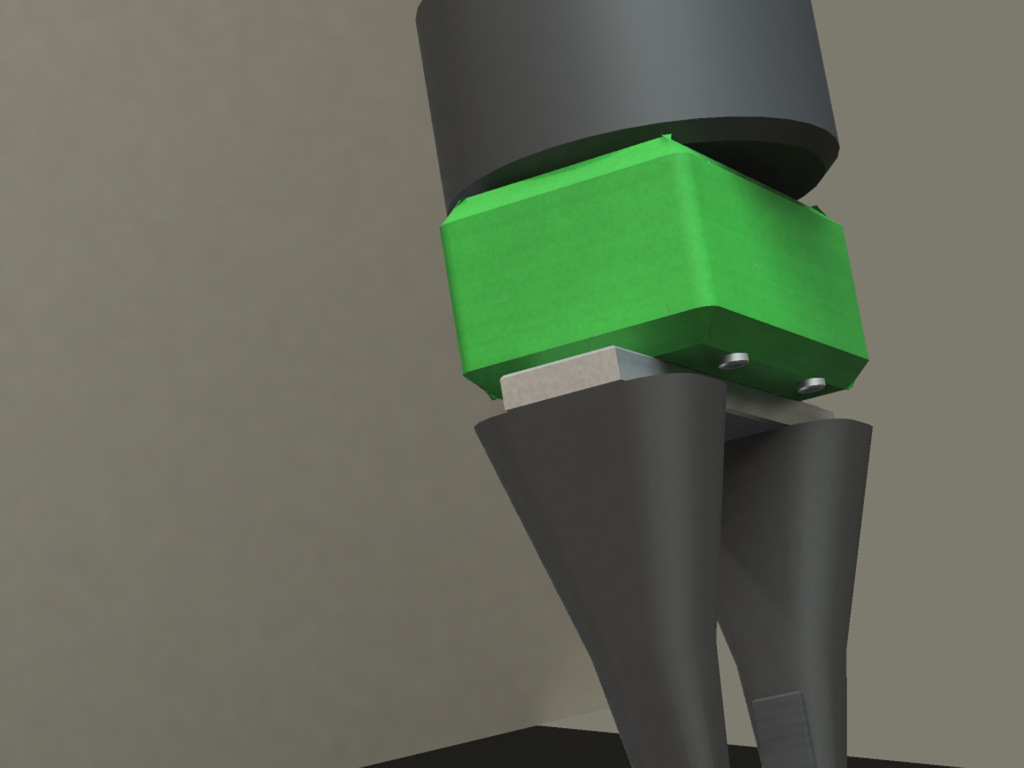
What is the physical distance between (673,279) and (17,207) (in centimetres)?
396.3

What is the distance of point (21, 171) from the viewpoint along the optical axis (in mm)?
4246

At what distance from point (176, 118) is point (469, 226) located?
418.7cm

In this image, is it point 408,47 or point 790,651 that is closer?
point 790,651

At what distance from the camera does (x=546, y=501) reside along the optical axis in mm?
385

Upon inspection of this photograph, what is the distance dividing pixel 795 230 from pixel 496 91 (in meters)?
0.058

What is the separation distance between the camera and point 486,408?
5.323m

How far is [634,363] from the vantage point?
1.261 feet

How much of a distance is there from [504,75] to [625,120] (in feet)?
0.076

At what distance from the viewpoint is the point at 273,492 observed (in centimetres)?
481.4

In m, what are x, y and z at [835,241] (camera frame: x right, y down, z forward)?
(0.057, -0.025, 0.444)

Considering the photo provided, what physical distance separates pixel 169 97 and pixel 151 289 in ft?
1.134

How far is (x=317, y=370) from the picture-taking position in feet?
16.027

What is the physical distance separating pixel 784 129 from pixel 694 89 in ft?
0.059

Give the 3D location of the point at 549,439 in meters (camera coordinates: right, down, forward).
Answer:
(0.006, 0.008, 0.384)

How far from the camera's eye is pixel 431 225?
5126 millimetres

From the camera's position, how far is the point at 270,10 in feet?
15.405

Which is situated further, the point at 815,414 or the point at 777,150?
the point at 815,414

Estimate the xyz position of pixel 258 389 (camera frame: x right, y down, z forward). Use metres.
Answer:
(-0.480, 0.010, 4.756)

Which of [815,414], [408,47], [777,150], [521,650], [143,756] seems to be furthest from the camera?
[521,650]

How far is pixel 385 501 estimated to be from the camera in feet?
16.676

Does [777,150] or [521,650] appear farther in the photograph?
[521,650]

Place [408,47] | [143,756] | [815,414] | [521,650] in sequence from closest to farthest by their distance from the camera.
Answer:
[815,414]
[143,756]
[408,47]
[521,650]
